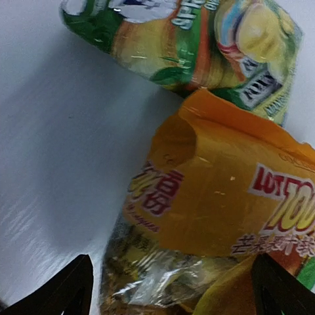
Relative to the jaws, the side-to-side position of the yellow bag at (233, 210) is 2.1 cm to the right.
